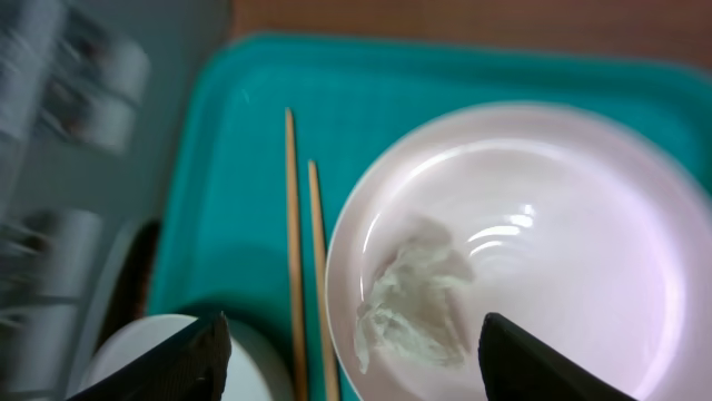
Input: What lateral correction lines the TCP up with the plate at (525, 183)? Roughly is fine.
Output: right 4 inches
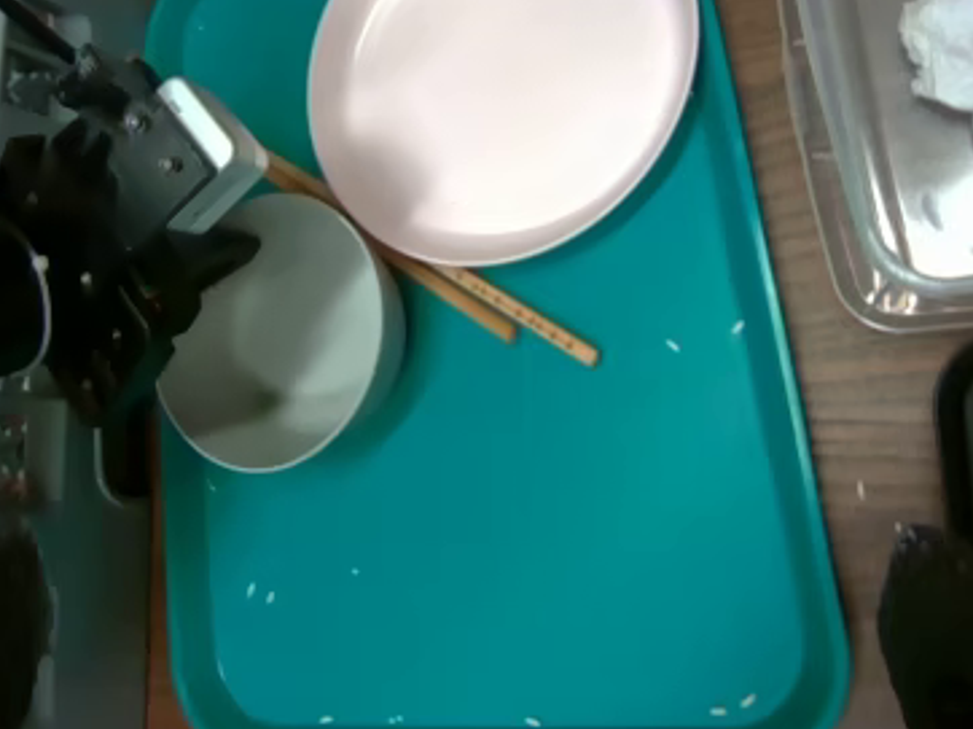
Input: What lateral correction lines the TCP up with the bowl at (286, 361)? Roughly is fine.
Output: left 3 inches
